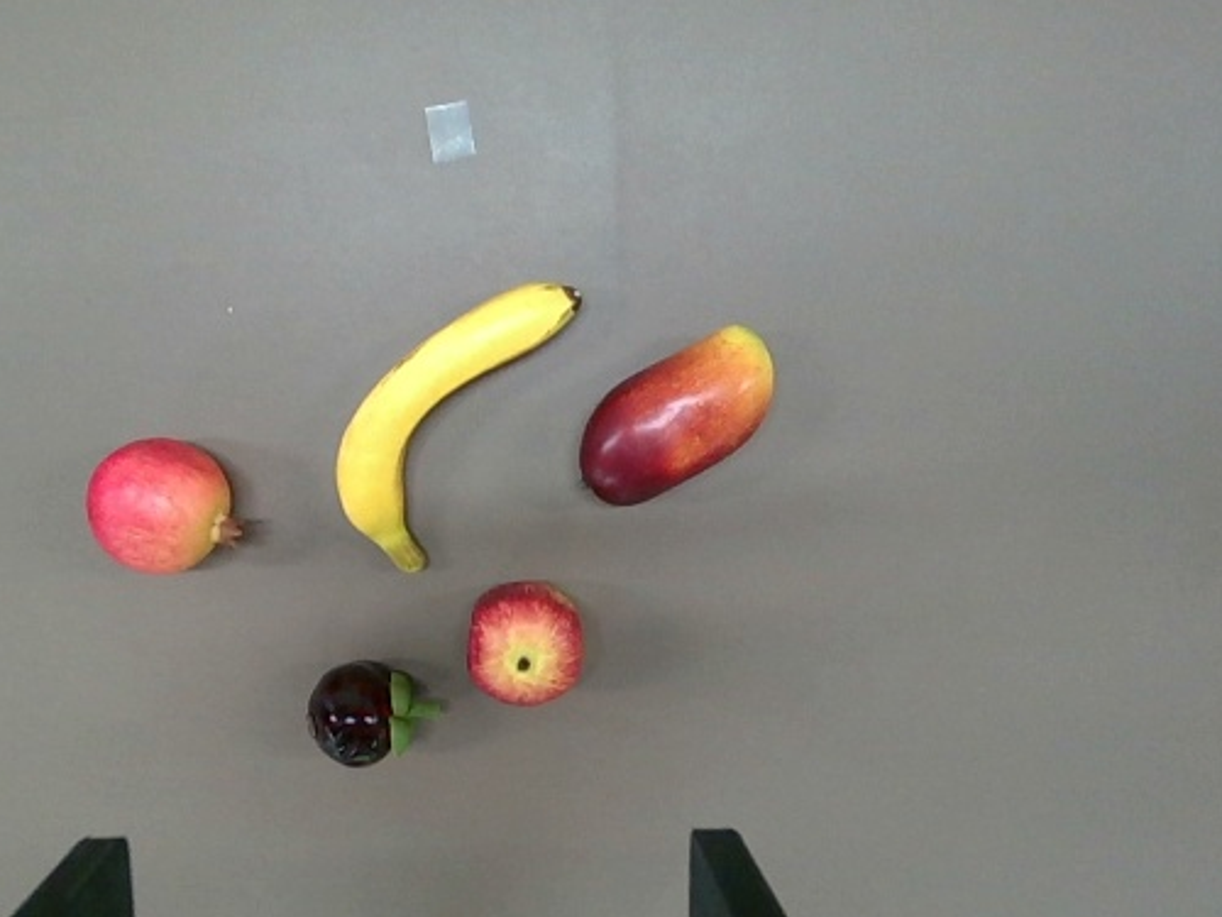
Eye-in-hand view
From the lens, the apple @ (526, 627) is about 530 mm away.
Edge to edge, the apple @ (526, 627) spans 65 mm.
